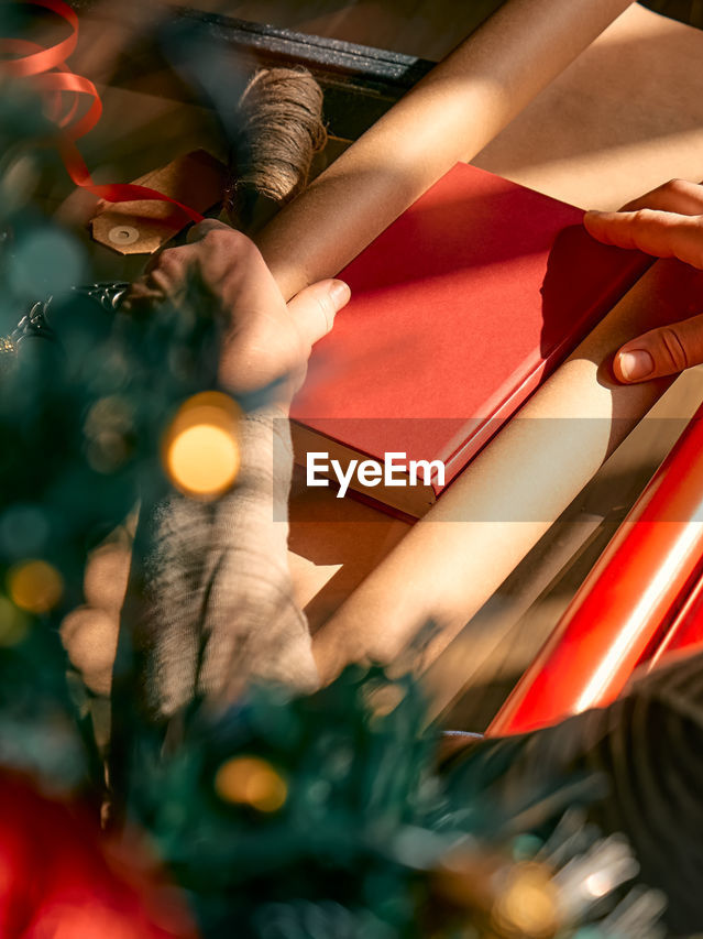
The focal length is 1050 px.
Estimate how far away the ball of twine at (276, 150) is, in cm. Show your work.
Edge pixels: (276, 67), (255, 231)
Physical span ≈ 16.4 cm
Span in pixels = √((276 − 255)² + (231 − 67)²) = 165 px
Depth = focal length × physical span ÷ span in pixels = 1050 × 16.4 ÷ 165 = 104.4 cm
